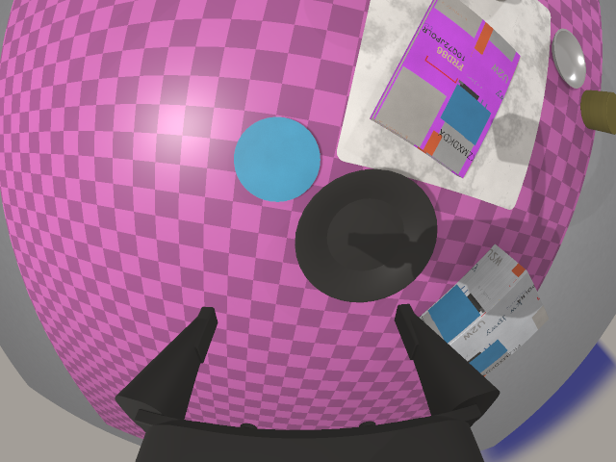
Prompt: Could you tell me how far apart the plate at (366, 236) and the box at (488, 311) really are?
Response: Approx. 17.7 centimeters

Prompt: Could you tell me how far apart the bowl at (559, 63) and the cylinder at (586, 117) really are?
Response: Approx. 9.7 centimeters

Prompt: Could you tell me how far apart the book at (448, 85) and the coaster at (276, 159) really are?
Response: Approx. 18.9 centimeters

